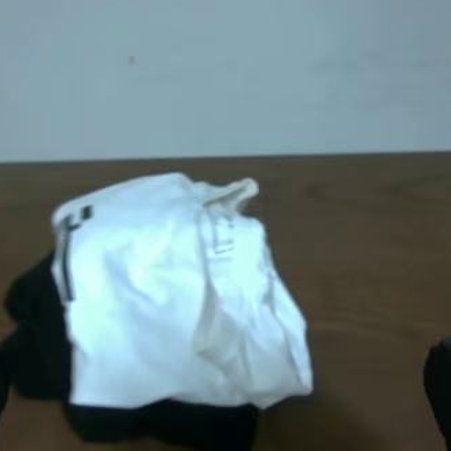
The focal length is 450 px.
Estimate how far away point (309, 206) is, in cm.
60.3
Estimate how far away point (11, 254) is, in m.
0.572
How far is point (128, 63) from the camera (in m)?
0.649
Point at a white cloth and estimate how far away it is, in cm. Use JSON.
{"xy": [185, 325], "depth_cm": 31.7}
